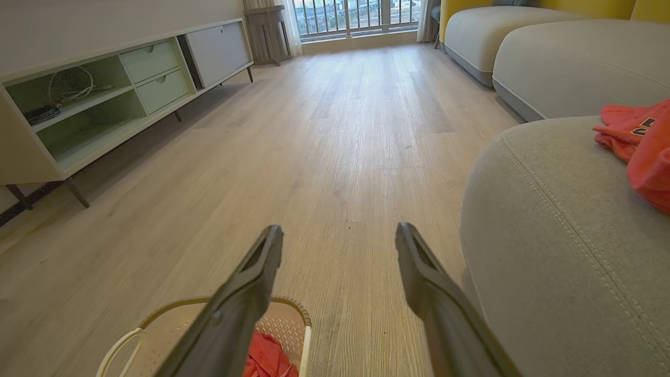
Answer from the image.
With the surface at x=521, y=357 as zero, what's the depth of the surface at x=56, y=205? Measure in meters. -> Just about 0.856 m.
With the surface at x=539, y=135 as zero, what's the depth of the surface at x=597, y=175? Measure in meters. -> Just about -0.103 m.
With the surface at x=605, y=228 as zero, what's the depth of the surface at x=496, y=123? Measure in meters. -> Just about 1.021 m.
